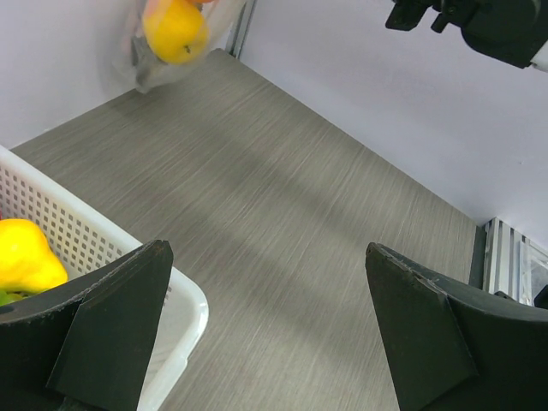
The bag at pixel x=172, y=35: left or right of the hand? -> My answer: left.
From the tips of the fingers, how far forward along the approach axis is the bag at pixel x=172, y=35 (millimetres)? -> Roughly 376 millimetres ahead of the tips.
